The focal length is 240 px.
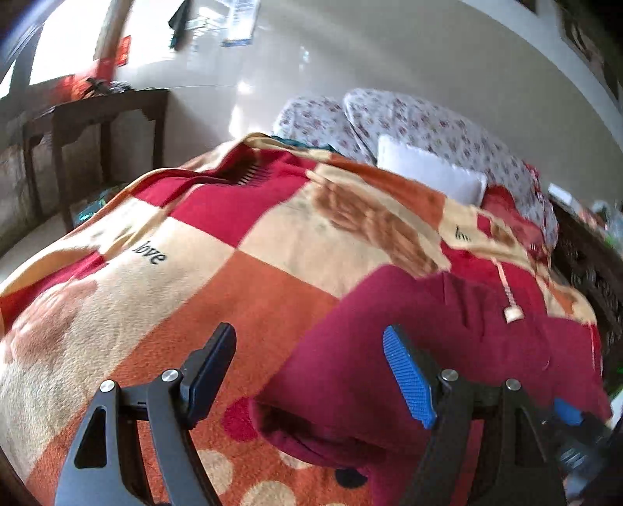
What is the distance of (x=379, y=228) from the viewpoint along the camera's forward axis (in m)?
0.294

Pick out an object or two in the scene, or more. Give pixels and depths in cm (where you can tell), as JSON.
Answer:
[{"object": "soft checked blanket", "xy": [218, 249], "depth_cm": 21.8}, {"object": "white pillow", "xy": [432, 171], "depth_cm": 63.8}, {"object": "dark wooden side table", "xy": [97, 113]}, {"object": "little pale bead", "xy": [513, 313], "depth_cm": 21.5}]

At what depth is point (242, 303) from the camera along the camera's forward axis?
0.609 ft

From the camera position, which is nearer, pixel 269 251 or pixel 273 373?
pixel 273 373

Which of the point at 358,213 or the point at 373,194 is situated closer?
the point at 358,213

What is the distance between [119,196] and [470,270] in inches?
22.40

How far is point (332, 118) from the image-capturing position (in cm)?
73.6

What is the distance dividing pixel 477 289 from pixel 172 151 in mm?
1723

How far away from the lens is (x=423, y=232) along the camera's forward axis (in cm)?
35.2

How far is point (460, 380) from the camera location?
0.204ft

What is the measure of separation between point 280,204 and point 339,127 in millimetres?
639

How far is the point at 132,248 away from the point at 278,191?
0.197 m

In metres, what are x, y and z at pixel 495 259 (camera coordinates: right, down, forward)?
(0.347, -0.006, 0.352)

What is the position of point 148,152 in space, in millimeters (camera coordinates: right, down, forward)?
(-1116, -759, 1249)

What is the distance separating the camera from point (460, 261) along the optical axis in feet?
1.119

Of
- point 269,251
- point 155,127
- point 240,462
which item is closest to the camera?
point 240,462

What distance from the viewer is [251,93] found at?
101.0 centimetres

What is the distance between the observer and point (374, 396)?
11.5 centimetres
